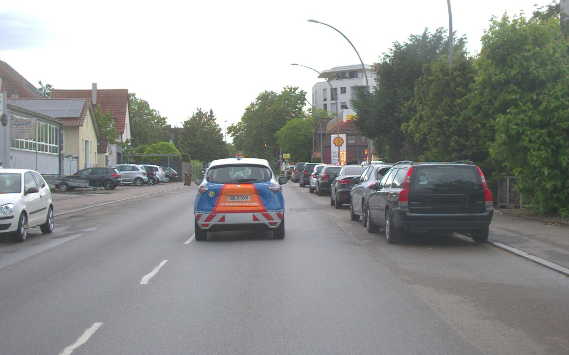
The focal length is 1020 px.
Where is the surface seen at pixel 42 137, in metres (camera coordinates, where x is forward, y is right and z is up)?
(60.05, -14.22, 2.16)

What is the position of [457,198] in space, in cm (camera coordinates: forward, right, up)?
(1743, 300, -42)

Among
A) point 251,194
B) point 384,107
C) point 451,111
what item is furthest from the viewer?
point 384,107

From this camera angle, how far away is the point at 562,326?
9.20 m

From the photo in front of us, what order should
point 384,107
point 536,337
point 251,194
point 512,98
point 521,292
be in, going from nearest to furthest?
point 536,337
point 521,292
point 251,194
point 512,98
point 384,107

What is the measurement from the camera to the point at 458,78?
106ft

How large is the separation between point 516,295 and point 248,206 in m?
7.88

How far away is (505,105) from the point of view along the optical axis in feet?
75.7

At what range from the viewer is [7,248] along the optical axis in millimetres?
18509

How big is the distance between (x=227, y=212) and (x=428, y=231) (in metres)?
3.59

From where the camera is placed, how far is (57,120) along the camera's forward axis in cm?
6459

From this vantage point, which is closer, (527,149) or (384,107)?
(527,149)

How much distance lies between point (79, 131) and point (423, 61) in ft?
115

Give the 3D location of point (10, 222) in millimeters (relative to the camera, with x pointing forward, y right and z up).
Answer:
(20043, -5369, -951)

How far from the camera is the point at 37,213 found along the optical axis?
2105cm

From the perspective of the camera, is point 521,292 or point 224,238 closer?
point 521,292

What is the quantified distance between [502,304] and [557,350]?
8.38ft

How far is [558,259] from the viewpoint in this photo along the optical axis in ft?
48.8

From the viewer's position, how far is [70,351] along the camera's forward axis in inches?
313

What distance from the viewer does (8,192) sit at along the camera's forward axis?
20.7 metres

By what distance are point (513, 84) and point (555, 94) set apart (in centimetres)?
106

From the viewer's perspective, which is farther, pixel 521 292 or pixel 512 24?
pixel 512 24

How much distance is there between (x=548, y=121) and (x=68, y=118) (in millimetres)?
49183
